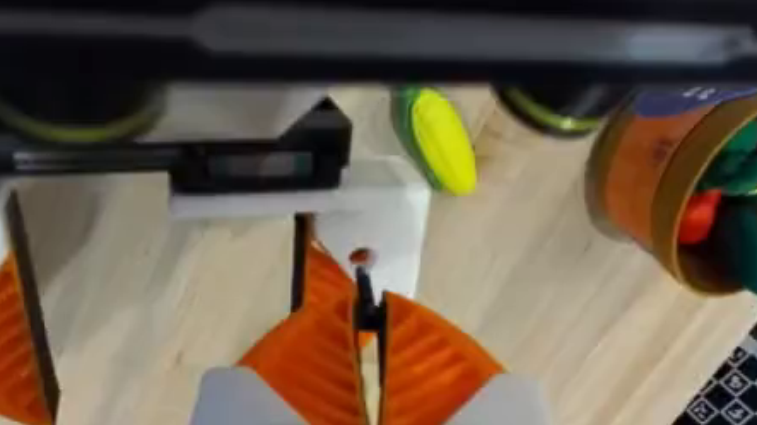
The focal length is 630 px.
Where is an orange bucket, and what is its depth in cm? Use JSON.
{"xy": [645, 163], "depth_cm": 40.4}
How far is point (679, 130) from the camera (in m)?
0.389
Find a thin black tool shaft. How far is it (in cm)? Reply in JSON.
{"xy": [364, 308], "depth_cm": 18.9}
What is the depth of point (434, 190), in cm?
42.8
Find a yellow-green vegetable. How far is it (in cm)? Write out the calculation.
Location: (441, 137)
Opposite edges: (407, 151), (466, 128)
Apparent size = sqrt((466 - 407)^2 + (151 - 128)^2) = 63 px
True size ≈ 3.9 cm
Depth = focal length * true size / apparent size = 630 * 3.9 / 63 = 39.0 cm
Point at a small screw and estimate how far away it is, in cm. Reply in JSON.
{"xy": [361, 258], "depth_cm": 22.3}
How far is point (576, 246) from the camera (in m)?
0.496
